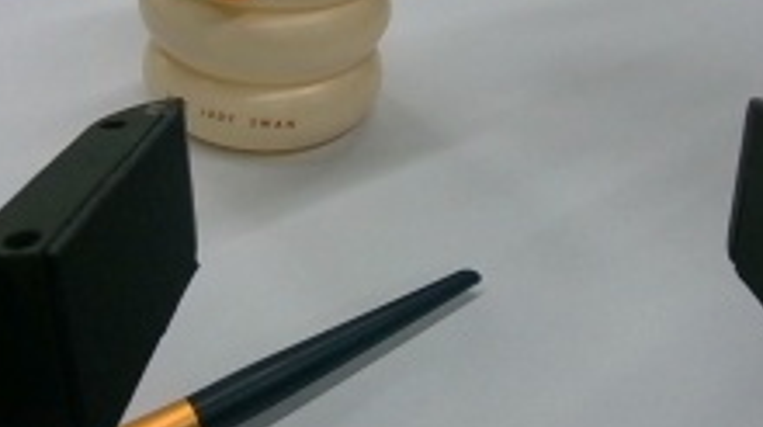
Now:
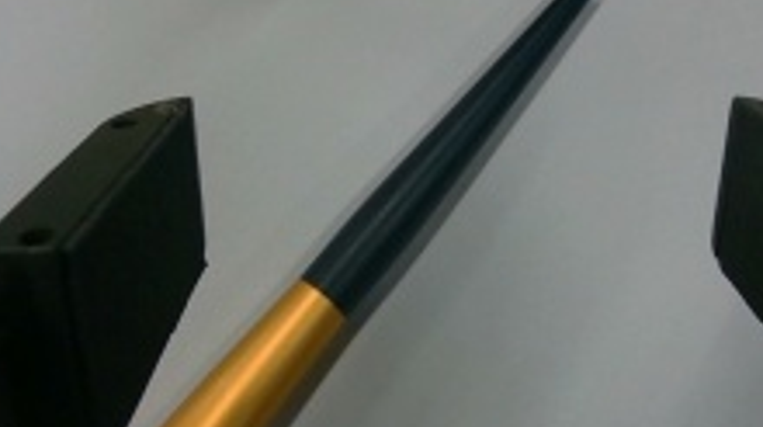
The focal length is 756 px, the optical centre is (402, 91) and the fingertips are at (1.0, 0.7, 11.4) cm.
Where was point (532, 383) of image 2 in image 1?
out of view
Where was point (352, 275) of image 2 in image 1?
[226, 405]
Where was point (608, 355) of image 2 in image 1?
out of view
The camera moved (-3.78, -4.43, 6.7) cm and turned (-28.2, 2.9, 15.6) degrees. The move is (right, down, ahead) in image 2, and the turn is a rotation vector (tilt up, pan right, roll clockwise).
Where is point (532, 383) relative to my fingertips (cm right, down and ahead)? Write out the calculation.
Match in image 1: out of view, so can't triangulate
Estimated depth ≈ 14.5 cm
Right of the camera = (x - centre x) × depth / focal length = (532 - 402) × 14.5 / 756 = 2.5 cm
Down from the camera = (y - centre y) × depth / focal length = (383 - 91) × 14.5 / 756 = 5.6 cm
From the fingertips = (right, down, depth) - fingertips = (2.5, 5.6, 14.5) - (1.0, 0.7, 11.4) = (1.5, 4.9, 3.1) cm
Between the fingers? no
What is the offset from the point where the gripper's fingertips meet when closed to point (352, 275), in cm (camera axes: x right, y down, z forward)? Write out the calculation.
Match in image 1: (226, 405)
Lens distortion: small
Corrected for the turn = (226, 405) rotated by (28.2, -2.9, -15.6) degrees = (238, 59)
Disparity in y = 59 - 275 = -216 px
Pixels from centre = 59 - 91 = -32 px
Depth = (focal length × move down - pixels from centre × move ahead) / disparity = (756 × (-4.43) - (-32) × 6.7) / (-216) = (-3349.08 - (-214.4)) / (-216) = -3134.68 / (-216) = 14.5 cm
Right of the camera = (x - centre x) × depth / focal length = (352 - 402) × 14.5 / 756 = -1.0 cm
Down from the camera = (y - centre y) × depth / focal length = (275 - 91) × 14.5 / 756 = 3.5 cm
From the fingertips = (right, down, depth) - fingertips = (-1.0, 3.5, 14.5) - (1.0, 0.7, 11.4) = (-2.0, 2.8, 3.1) cm
Between the fingers? no
